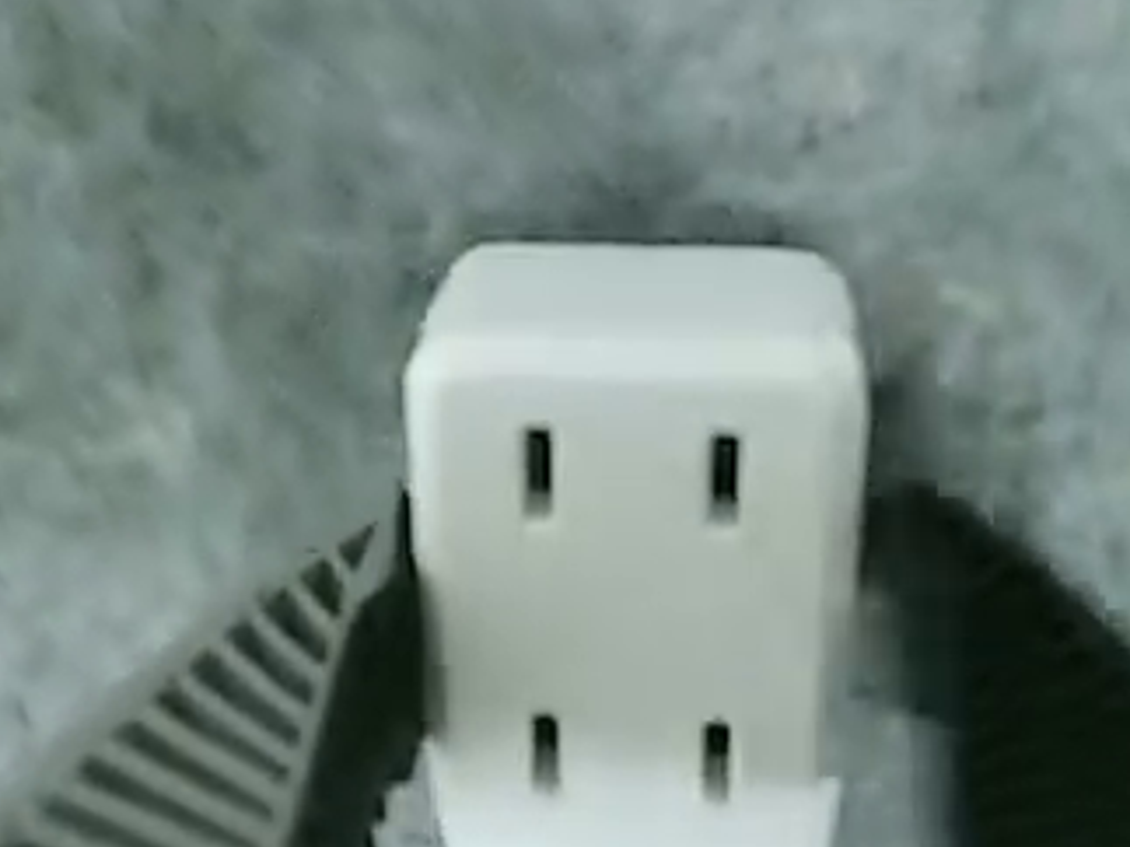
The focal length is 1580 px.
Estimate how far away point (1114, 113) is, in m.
0.111
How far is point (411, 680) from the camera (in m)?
0.114
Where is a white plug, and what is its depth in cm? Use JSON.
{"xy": [638, 421], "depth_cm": 10.3}
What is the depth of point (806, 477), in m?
0.103
